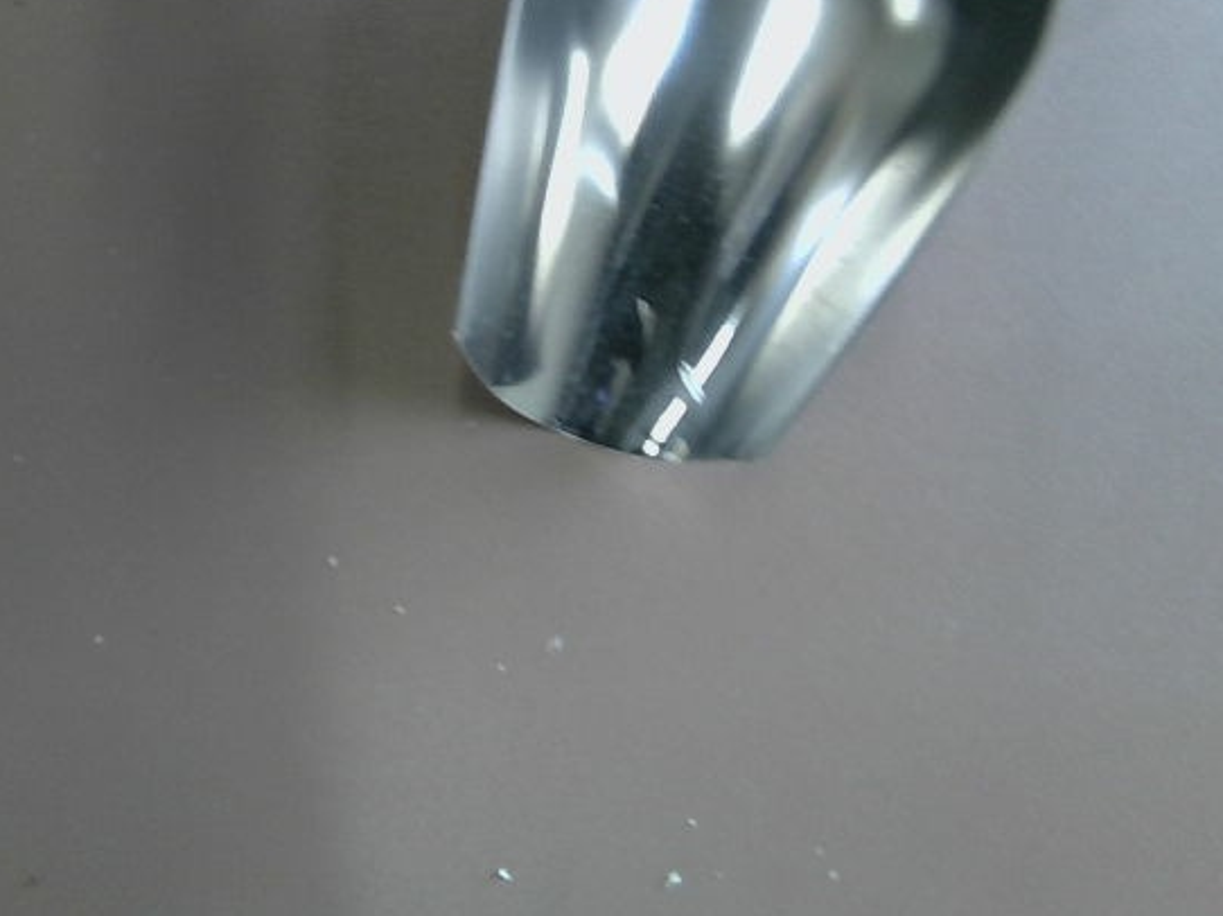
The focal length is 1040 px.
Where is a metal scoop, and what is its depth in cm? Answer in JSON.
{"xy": [772, 41], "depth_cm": 20.8}
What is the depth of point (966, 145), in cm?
20.0
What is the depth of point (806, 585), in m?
0.241
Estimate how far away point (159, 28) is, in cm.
22.4
